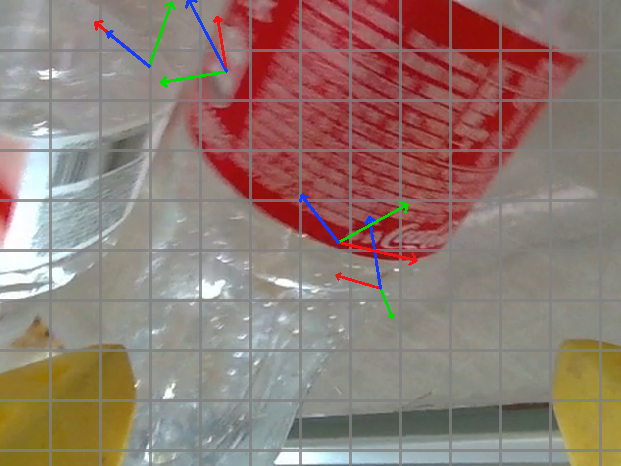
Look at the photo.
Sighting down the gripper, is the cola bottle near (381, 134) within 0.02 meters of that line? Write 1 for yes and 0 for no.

0

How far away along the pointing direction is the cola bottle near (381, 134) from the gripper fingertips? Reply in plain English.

Along where the gripper points, the separation between its tips and the cola bottle near (381, 134) is 0.009 meters.

